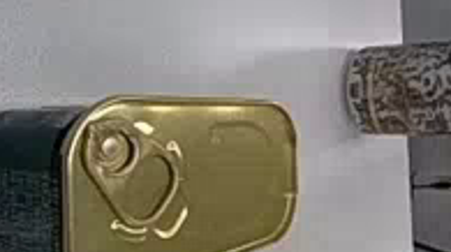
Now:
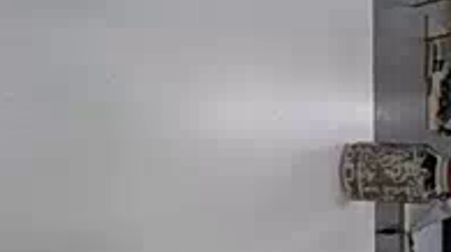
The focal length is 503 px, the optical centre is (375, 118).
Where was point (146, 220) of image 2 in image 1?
out of view
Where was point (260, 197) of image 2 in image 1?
hidden
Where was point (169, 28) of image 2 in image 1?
out of view
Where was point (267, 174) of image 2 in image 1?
[174, 73]
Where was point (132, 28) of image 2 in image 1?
out of view
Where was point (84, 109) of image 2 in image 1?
out of view
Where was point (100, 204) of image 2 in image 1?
out of view
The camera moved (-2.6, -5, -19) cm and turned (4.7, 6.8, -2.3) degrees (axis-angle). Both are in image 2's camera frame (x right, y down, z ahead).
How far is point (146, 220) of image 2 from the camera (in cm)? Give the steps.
Same point in image 1: out of view, so can't triangulate
Depth: about 27.2 cm
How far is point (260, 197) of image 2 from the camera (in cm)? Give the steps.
Same point in image 1: hidden, so can't triangulate
Depth: about 38.6 cm
